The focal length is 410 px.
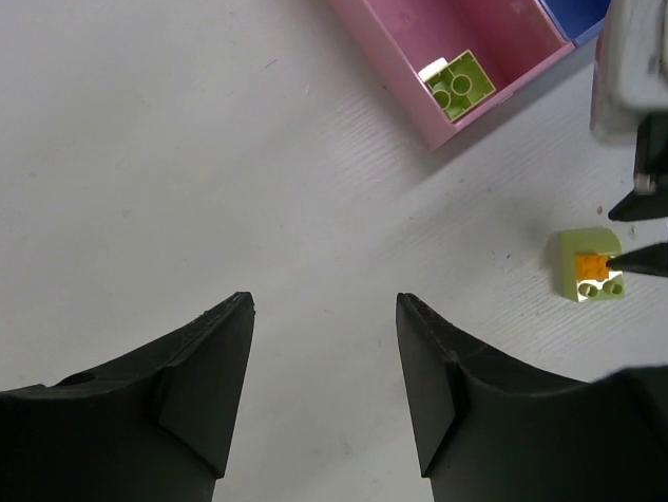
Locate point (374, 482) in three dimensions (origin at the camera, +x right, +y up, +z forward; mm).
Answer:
(30, -175, 308)

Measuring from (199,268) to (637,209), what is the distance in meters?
0.28

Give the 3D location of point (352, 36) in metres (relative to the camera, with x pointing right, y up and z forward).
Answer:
(0.013, 0.149, 0.287)

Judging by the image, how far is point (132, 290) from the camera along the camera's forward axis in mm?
308

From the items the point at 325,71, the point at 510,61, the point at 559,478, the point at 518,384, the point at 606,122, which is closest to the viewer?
the point at 559,478

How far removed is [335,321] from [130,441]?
24.0cm

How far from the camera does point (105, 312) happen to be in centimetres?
31.1

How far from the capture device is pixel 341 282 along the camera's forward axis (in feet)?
0.98

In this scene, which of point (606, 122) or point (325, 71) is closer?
point (606, 122)

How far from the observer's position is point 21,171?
0.31m

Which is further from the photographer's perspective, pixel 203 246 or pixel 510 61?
pixel 203 246

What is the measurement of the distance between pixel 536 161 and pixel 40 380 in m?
0.41

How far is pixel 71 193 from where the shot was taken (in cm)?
30.6

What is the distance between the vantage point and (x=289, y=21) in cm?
29.0

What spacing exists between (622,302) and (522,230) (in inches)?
3.48

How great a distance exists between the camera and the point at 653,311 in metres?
0.29

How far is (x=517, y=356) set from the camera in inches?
11.66

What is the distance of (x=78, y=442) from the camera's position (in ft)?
0.18

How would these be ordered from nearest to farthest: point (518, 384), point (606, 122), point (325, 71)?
point (518, 384) < point (606, 122) < point (325, 71)

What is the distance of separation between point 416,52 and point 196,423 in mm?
273

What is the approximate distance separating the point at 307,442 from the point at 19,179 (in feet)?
0.96

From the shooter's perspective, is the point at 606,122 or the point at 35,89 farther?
the point at 35,89

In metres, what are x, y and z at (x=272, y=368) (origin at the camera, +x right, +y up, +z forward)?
(-0.046, -0.087, 0.307)
